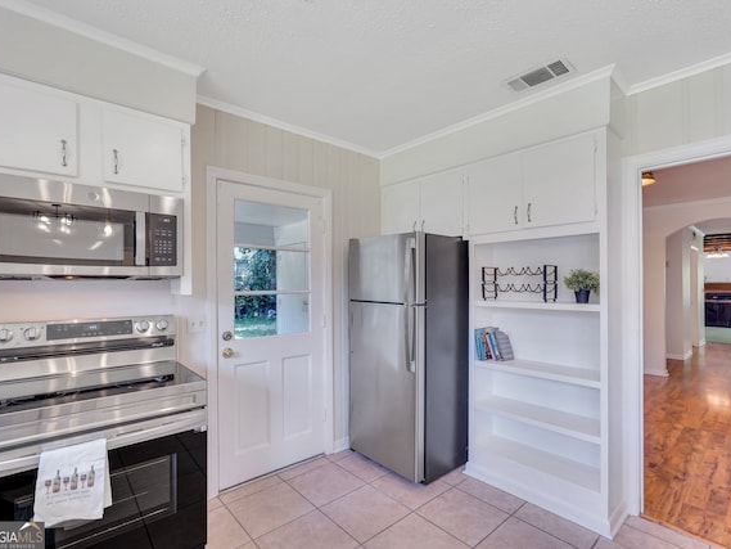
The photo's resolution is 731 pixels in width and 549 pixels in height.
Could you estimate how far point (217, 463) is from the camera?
2.52m

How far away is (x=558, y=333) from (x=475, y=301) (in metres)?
0.59

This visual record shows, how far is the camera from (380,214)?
3.49 m

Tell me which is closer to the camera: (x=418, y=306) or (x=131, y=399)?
(x=131, y=399)

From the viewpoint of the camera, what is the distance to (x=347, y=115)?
105 inches

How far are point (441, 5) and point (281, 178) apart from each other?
160 centimetres

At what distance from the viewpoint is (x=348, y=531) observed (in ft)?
7.07

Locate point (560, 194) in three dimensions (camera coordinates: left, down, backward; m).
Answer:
(-1.17, -0.48, -2.29)

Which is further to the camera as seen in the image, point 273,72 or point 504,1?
point 273,72

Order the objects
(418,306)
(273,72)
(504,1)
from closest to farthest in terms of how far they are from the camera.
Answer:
1. (504,1)
2. (273,72)
3. (418,306)

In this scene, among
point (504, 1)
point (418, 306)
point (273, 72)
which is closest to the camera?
point (504, 1)

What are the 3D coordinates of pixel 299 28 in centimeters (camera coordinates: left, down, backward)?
(30, -112, -177)

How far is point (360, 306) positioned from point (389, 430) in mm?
903

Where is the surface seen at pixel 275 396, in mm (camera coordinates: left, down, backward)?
(642, 876, -2801)

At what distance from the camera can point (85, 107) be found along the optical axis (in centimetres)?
178

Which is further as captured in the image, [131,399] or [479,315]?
[479,315]

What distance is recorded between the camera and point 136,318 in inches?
82.1

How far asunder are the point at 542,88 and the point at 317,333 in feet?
7.39

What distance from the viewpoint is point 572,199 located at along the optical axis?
2.24 meters

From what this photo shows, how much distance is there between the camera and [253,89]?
2336 mm

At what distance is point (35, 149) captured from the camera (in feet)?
5.43

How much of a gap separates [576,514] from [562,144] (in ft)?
7.06

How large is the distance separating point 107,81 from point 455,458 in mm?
3038
